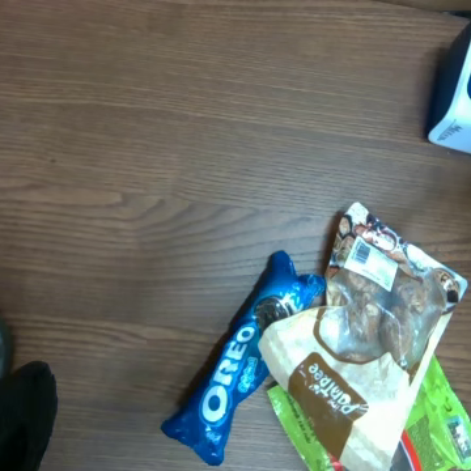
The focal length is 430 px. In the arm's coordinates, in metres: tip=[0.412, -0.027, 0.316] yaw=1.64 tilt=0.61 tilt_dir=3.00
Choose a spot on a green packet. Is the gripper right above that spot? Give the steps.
Green packet: at (438, 446)
Where the gripper would land: (221, 317)
Error right in the picture ≈ 0.207 m
Error up in the picture ≈ -0.119 m
Picture right, in the arm's axes = (cos(yaw), sin(yaw)) = (cos(1.64), sin(1.64)) = (-0.069, 0.998)
Picture up, in the arm's axes = (-sin(yaw), cos(yaw)) = (-0.998, -0.069)
Move = error right × picture right + error up × picture up = 0.207 × (-0.069, 0.998) + (-0.119) × (-0.998, -0.069) = (0.104, 0.215) m
Target = tip + move = (0.412, -0.027) + (0.104, 0.215) = (0.516, 0.188) m
Length of the move = √(0.104² + 0.215²) = 0.239 m
Lined up (within 0.02 m)? 0.239 ≥ 0.02, so no
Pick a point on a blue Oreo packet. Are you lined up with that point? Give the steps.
Blue Oreo packet: at (198, 425)
Where the gripper would land: (221, 317)
Error right in the picture ≈ -0.019 m
Error up in the picture ≈ -0.089 m
Picture right, in the arm's axes = (cos(yaw), sin(yaw)) = (cos(1.64), sin(1.64)) = (-0.069, 0.998)
Picture up, in the arm's axes = (-sin(yaw), cos(yaw)) = (-0.998, -0.069)
Move = error right × picture right + error up × picture up = -0.019 × (-0.069, 0.998) + (-0.089) × (-0.998, -0.069) = (0.090, -0.013) m
Target = tip + move = (0.412, -0.027) + (0.090, -0.013) = (0.502, -0.040) m
Length of the move = √(0.090² + (-0.013)²) = 0.091 m
Lined up (within 0.02 m)? 0.091 ≥ 0.02, so no
